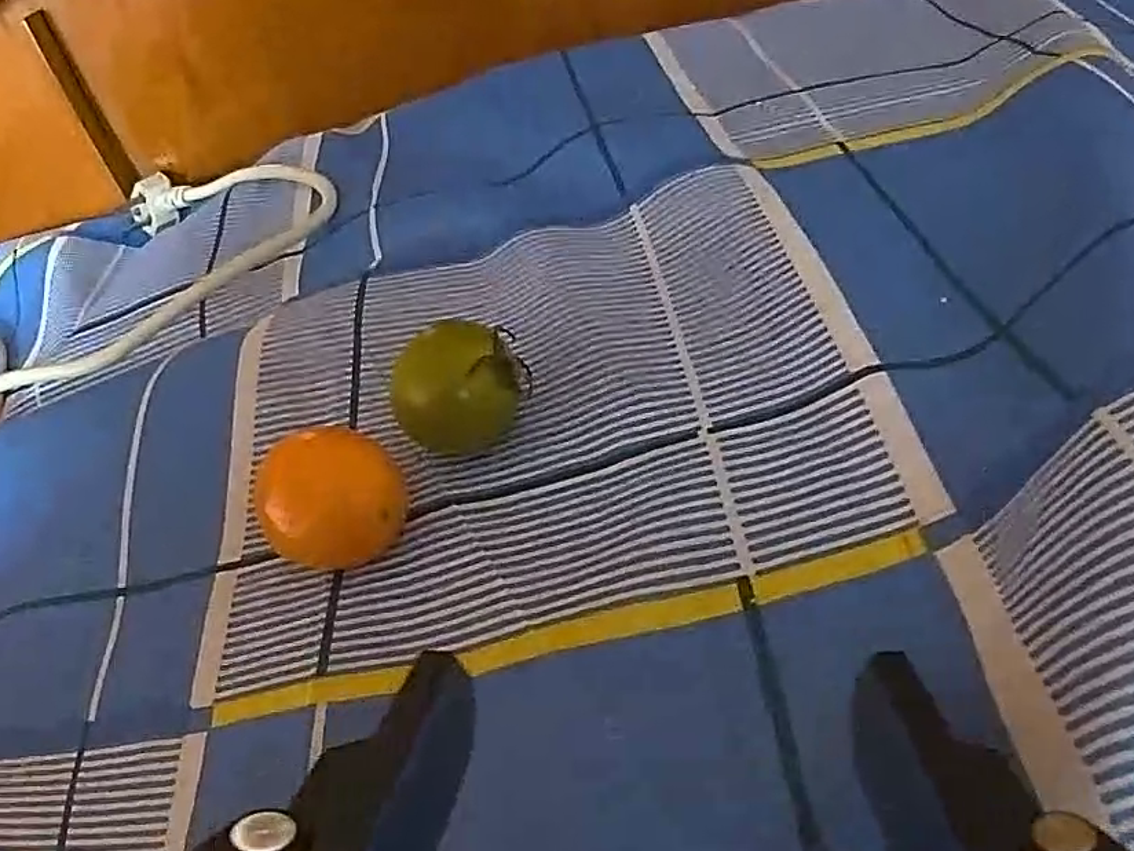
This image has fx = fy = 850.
### From this photo, how wide is the green fruit at (460, 383)?
33 mm

### In this picture, how far from the camera is the green fruit at (460, 383)?
197 mm

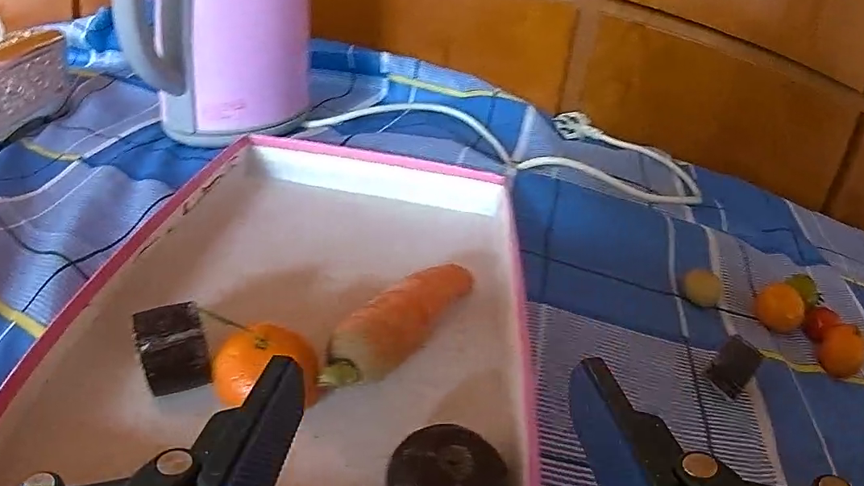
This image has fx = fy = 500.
### From this photo, how wide is the carrot?
28 mm

### In this picture, how far from the camera is the kettle?
343 mm

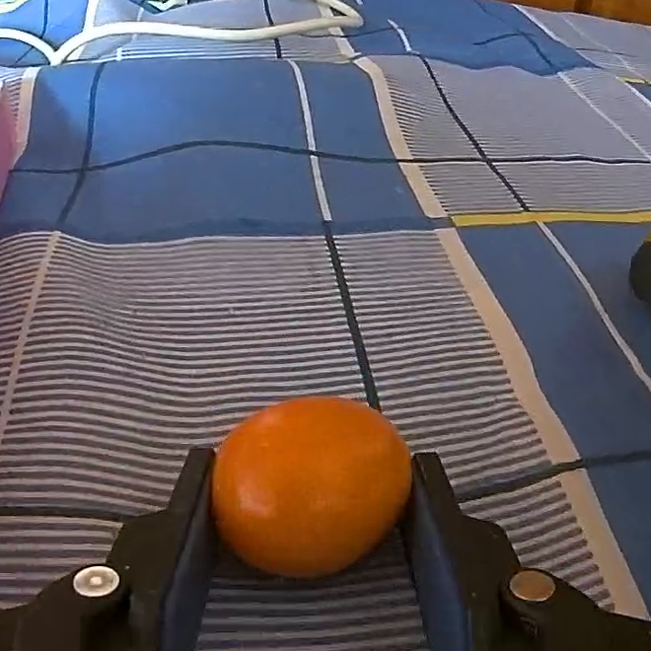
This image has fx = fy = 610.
### From this photo, how wide is the orange at (313, 473)?
36 mm

### In this picture, how far from the camera is the orange at (313, 473)?
100 mm

